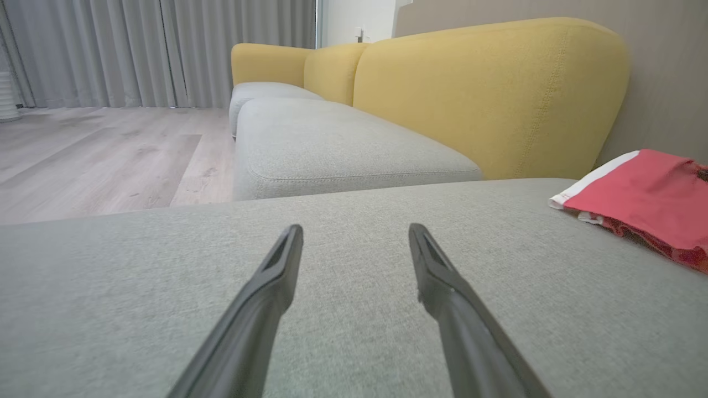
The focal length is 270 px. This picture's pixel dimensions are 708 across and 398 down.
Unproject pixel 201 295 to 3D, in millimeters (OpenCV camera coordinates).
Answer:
(-90, 50, 158)

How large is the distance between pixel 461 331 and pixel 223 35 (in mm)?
3607

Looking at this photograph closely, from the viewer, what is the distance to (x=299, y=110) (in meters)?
0.96

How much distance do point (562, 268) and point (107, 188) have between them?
1.48 meters

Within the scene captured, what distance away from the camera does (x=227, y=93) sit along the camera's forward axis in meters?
3.02

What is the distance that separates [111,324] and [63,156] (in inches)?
75.35

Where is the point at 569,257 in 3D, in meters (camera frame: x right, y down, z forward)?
(0.182, 0.039, 0.223)

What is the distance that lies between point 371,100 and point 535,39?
0.80 metres

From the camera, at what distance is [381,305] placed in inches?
6.32

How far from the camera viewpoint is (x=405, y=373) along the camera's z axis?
0.13 metres

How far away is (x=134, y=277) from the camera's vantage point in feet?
0.55

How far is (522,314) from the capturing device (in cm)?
16.3

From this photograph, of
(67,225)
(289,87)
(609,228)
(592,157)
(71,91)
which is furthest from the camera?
(71,91)

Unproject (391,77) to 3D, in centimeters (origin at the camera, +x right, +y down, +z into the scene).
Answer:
(15.7, -56.1, 112.3)

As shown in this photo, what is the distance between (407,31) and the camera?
1.50 m

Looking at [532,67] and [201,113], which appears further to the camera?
[201,113]

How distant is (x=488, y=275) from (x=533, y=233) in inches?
4.00

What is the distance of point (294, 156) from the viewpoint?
52.7 centimetres

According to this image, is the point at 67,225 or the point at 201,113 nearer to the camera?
the point at 67,225

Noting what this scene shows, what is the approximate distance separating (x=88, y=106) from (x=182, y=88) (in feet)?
3.00

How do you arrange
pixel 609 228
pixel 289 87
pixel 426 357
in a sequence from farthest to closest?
pixel 289 87, pixel 609 228, pixel 426 357

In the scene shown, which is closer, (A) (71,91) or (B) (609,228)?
(B) (609,228)

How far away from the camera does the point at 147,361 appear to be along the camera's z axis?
0.12 metres
